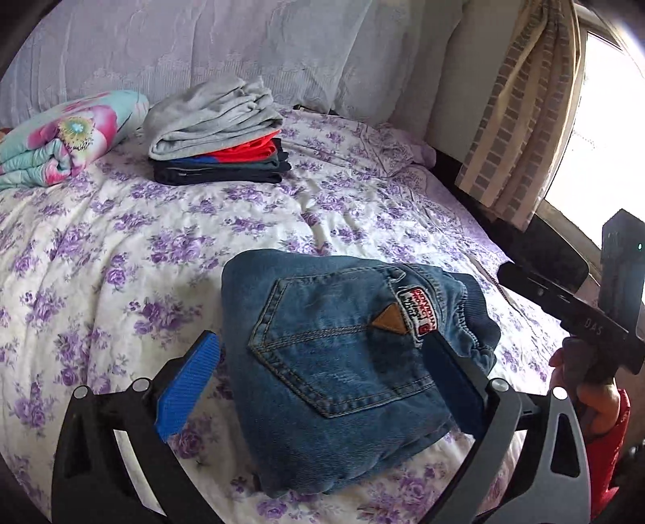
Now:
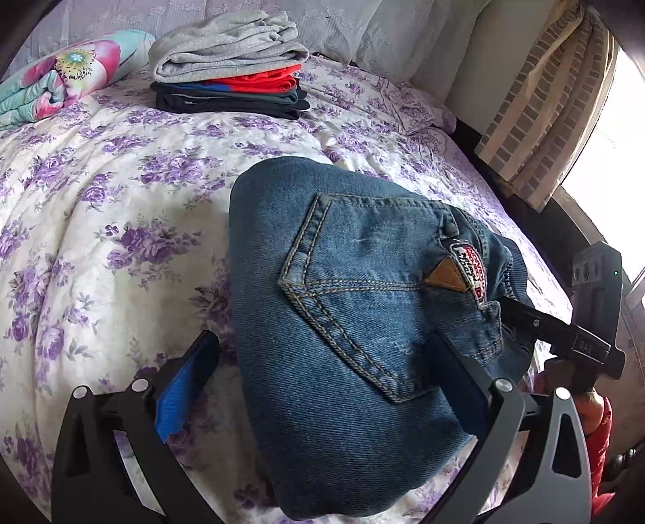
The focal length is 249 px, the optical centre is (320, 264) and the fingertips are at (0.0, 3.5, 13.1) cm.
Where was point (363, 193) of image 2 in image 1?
[314, 273]
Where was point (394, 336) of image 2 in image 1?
[334, 370]
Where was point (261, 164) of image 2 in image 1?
[240, 257]
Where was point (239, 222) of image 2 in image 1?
[226, 304]
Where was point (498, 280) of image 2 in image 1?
[452, 311]
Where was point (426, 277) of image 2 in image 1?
[373, 320]
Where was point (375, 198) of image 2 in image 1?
[323, 275]
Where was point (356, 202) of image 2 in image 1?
[307, 281]
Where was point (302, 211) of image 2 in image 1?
[266, 294]
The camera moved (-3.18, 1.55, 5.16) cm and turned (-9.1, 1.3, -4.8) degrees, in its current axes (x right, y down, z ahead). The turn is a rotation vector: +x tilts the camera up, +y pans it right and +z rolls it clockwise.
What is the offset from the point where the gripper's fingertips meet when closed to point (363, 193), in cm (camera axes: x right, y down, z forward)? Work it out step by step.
Same point in image 1: (314, 273)
Lens distortion: small
With the camera's turn undone = (314, 273) rotated by (9.1, -1.3, 4.8) degrees = (309, 233)
Shift in x = 309 - 363 = -54 px
Pixels from centre = 309 - 320 = -11 px
Depth = (focal length · move right - pixels from centre · move ahead) / shift = (249 · (-3.18) - (-11) · 5.16) / (-54) = (-791.82 - (-56.76)) / (-54) = -735.06 / (-54) = 13.6 cm
Right of the camera ≈ 2.5 cm
Down from the camera ≈ -4.0 cm
From the fingertips = (right, down, depth) - fingertips = (2.5, -4.0, 13.6) - (0.0, 3.5, 13.1) = (2.5, -7.5, 0.5) cm
Between the fingers? no
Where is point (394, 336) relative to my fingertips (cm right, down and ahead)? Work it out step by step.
Same point in image 1: (334, 370)
Lens distortion: too large to triangulate
Estimated depth ≈ 9.1 cm
Right of the camera ≈ 2.9 cm
Down from the camera ≈ 2.8 cm
From the fingertips = (right, down, depth) - fingertips = (2.9, 2.8, 9.1) - (0.0, 3.5, 13.1) = (2.9, -0.7, -4.0) cm
Between the fingers? maybe
